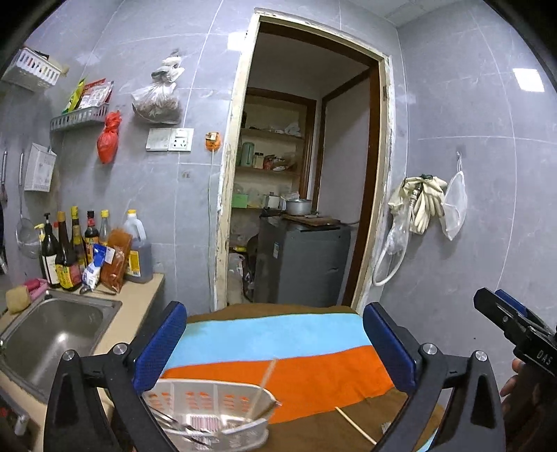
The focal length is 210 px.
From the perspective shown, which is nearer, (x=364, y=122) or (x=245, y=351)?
(x=245, y=351)

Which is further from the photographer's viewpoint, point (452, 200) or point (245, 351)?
point (452, 200)

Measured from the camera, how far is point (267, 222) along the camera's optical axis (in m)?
1.51

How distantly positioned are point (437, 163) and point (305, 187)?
55.49 inches

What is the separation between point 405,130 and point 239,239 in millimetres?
1635

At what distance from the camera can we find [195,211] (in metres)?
0.72

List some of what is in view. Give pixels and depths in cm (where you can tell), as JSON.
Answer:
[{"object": "chopstick", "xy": [354, 426]}, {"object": "striped table", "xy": [278, 333], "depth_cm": 49.0}, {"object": "white basket", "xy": [208, 410], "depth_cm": 23.7}, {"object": "striped cloth", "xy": [278, 354], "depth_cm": 42.7}]

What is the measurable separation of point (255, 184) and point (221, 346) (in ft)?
6.02

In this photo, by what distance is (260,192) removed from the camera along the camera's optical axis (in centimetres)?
210.3

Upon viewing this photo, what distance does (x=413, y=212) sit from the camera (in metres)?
0.76

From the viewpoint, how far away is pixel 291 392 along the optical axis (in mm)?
329

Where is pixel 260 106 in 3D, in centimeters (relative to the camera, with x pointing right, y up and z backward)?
(-14.6, 137.3, -185.8)

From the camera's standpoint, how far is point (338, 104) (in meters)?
1.50

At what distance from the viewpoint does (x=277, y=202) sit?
79.69 inches

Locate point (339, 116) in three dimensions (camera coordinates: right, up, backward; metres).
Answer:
(0.540, 1.057, -1.513)

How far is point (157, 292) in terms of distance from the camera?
2.069ft

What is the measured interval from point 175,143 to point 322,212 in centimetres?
143.1

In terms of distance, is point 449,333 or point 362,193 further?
point 362,193
